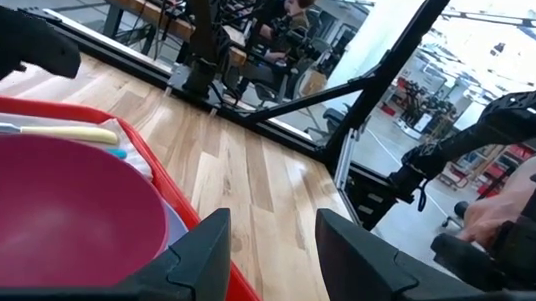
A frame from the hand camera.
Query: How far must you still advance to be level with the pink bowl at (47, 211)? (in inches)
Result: 4.9
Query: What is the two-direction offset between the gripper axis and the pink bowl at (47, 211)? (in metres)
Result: 0.164 to the left / 0.058 down
